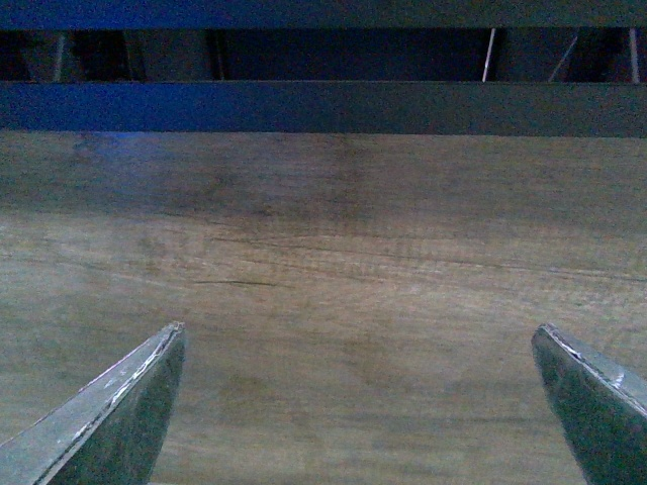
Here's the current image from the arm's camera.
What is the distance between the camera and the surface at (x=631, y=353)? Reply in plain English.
Somewhere near 29.3 cm.

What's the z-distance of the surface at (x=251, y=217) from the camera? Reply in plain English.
It's roughly 27.1 cm from the lens.

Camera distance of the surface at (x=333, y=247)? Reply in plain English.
27.4 cm, roughly.

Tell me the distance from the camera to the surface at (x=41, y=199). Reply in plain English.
28.0 cm or so.

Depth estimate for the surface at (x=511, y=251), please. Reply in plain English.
About 26.4 cm.

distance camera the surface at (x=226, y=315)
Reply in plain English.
30.9 cm or so.

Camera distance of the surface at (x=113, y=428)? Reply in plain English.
Depth: 7.1 cm.

